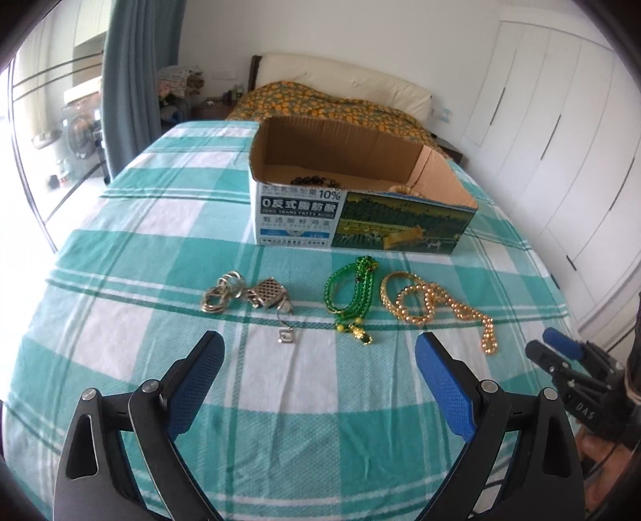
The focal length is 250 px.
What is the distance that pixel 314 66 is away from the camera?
1653mm

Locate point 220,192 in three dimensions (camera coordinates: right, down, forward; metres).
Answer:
(-0.142, -0.106, 0.329)

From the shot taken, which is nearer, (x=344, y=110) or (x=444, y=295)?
(x=444, y=295)

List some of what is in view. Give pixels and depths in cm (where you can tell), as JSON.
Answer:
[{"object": "gold bead necklace", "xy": [429, 301]}, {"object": "open cardboard box", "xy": [361, 219], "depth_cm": 25.9}, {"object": "sheet", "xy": [120, 261], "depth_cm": 21.6}, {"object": "dark bead bracelet", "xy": [317, 180]}, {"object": "green bead necklace", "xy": [353, 297]}]

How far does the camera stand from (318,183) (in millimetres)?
369

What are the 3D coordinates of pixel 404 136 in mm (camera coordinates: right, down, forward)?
(721, -1087, 1790)

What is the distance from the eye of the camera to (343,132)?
0.367 m

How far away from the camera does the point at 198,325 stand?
194mm

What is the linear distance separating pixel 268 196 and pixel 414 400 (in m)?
0.231

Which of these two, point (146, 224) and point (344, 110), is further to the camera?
point (344, 110)

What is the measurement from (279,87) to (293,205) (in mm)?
1988

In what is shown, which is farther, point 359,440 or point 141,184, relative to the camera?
point 141,184

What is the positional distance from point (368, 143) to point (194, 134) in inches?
16.40

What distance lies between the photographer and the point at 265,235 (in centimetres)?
26.4

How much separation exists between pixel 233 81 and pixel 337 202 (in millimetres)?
2443

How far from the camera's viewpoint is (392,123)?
6.041ft

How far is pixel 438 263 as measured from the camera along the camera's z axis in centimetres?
31.2

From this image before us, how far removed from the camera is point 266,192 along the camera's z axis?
0.223 m
